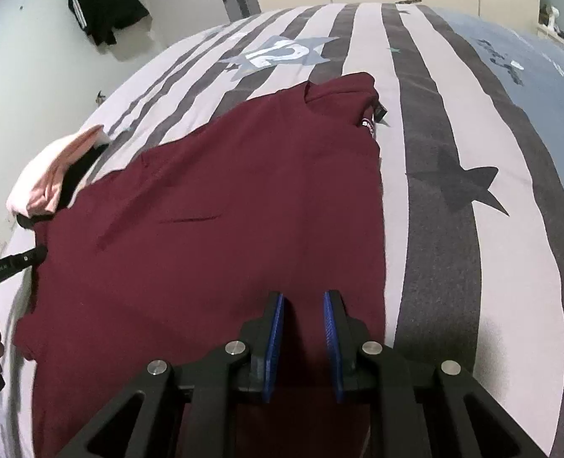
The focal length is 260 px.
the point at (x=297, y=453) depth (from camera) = 8.3 cm
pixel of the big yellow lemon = not in the image
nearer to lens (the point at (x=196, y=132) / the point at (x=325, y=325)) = the point at (x=325, y=325)
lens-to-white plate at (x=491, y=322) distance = can't see any white plate
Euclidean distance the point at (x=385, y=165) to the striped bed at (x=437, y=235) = 6.0 cm
